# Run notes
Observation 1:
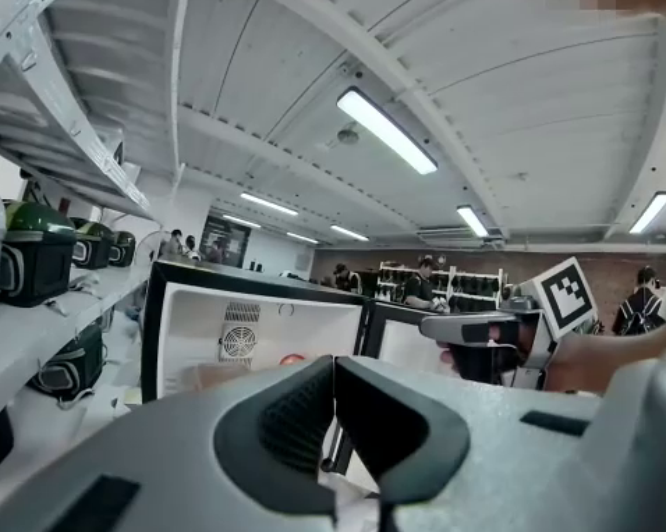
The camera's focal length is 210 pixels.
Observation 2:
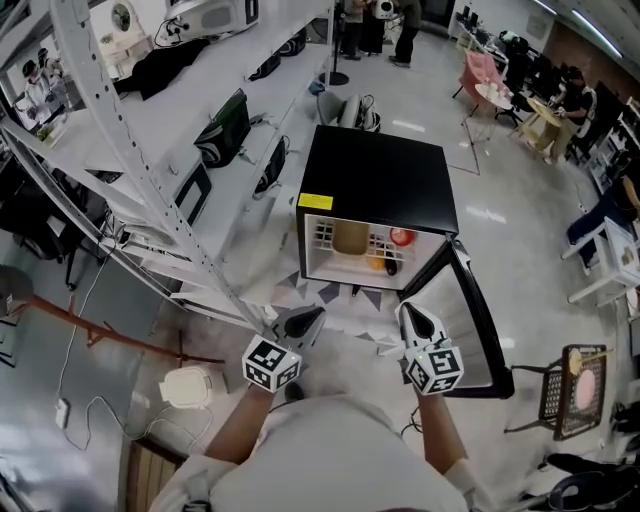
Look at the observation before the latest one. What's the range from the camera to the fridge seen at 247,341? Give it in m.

The fridge seen at 247,341 sits about 0.50 m away.

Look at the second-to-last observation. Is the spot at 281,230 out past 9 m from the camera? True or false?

False

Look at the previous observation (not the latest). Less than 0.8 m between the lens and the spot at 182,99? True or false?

False

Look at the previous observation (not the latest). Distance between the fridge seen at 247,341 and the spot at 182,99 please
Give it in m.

roughly 2.86 m

